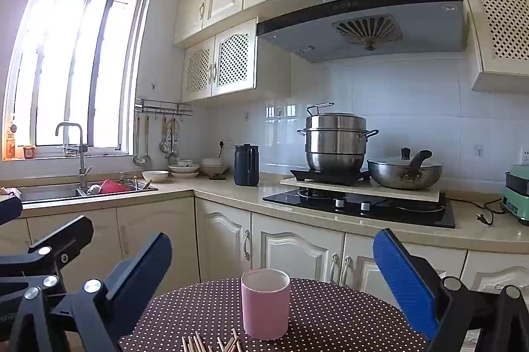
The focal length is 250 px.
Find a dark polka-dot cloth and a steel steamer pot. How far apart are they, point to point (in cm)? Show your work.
Dark polka-dot cloth: pixel (349, 348), depth ≈ 31.0 cm
Steel steamer pot: pixel (335, 136), depth ≈ 97.3 cm
Gap across the image ≈ 41.9 cm
Depth gap = 97.3 − 31.0 = 66.3 cm
Straight-line distance = √(gap across the image² + depth gap²) = √(41.9² + 66.3²) = 78.4 cm
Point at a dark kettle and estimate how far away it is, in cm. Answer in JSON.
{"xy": [247, 158], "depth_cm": 135.0}
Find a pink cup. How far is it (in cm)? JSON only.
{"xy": [256, 298], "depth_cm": 33.7}
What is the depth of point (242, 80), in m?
1.346
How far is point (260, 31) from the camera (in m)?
1.016
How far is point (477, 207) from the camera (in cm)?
76.4
